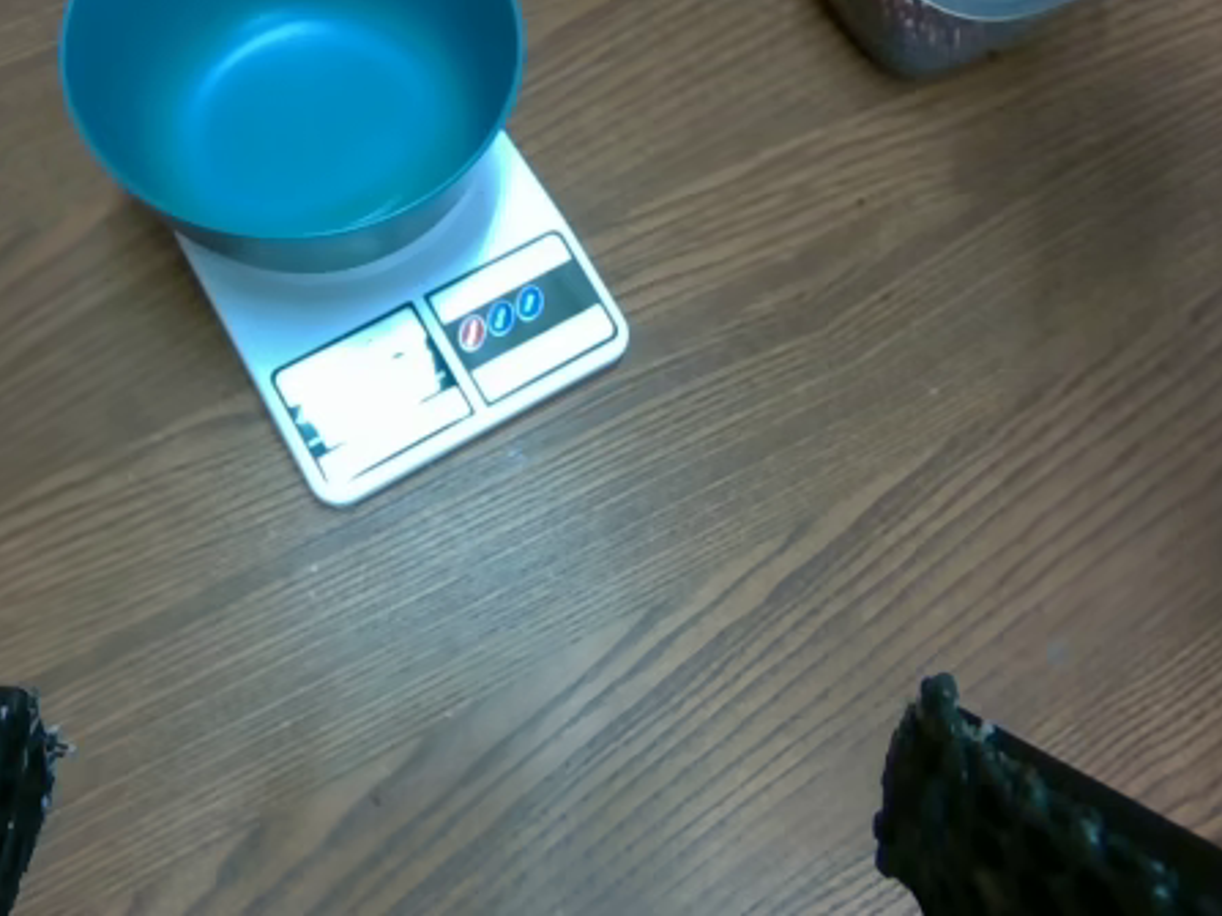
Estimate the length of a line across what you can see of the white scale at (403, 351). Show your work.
Physical span ≈ 15.0 cm
Edge pixels: (253, 378), (558, 216)
Apparent span = √((558 - 253)² + (378 - 216)²) = 345 px
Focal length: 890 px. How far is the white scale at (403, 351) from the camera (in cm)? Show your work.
Depth = focal length · physical span / apparent span = 890 · 15.0 / 345 = 38.7 cm
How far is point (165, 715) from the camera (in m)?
0.345
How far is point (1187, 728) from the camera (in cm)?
36.3
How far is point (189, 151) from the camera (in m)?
0.373
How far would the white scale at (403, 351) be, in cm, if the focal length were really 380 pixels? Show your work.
Depth = focal length · physical span / apparent span = 380 · 15.0 / 345 = 16.5 cm
